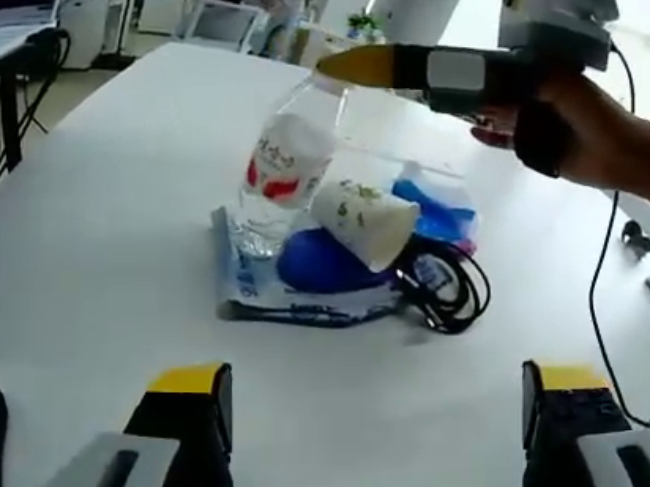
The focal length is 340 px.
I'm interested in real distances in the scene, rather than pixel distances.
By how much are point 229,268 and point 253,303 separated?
0.04 metres

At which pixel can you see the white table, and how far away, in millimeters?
(114,200), 279 millimeters

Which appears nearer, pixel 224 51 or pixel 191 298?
pixel 191 298

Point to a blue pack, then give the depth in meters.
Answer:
[442, 210], 0.406 meters

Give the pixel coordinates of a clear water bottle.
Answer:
(286, 164)

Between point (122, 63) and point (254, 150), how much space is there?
3.57m

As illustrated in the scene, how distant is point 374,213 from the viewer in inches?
10.71

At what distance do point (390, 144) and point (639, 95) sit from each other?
98.28 inches

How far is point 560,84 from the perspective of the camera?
14.2 centimetres

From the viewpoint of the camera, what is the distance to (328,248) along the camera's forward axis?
30.9cm

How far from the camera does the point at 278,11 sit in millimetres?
2084

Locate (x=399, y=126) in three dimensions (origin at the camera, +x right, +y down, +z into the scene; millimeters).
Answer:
(178, -283, 761)

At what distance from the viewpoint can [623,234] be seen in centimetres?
82.7

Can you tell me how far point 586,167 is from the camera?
168mm

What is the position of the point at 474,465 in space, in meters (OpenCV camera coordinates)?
(0.101, 0.164, 0.185)

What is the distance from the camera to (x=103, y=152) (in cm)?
32.8

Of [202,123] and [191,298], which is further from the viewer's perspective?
[202,123]

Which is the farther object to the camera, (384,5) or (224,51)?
(384,5)

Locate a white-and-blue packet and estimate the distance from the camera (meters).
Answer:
(287, 295), 0.258 meters

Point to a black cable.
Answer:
(448, 281)

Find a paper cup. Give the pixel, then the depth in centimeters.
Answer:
(363, 223), 27.5 centimeters

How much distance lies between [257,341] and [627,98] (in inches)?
114.82

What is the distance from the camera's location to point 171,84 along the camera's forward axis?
54.6 centimetres
